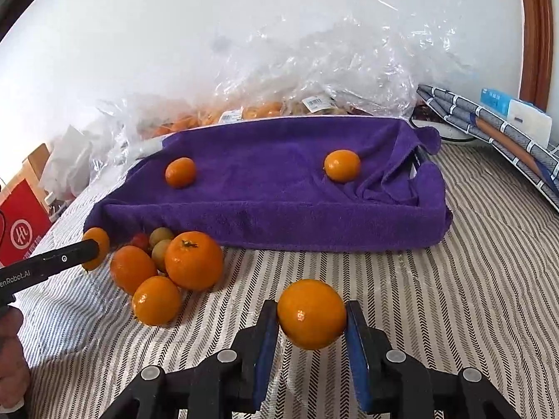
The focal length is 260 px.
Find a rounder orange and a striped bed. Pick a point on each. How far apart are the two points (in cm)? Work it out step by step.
Rounder orange: pixel (311, 313), depth: about 10.0 cm
Striped bed: pixel (494, 313), depth: about 13.3 cm
Gap in the image plane: about 12.3 cm
Depth gap = 13.3 - 10.0 = 3.3 cm
Straight-line distance = sqrt(gap in the image plane^2 + depth gap^2) = sqrt(12.3^2 + 3.3^2) = 12.7 cm
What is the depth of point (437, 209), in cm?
15.7
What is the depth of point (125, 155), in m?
0.355
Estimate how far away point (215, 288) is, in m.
0.172
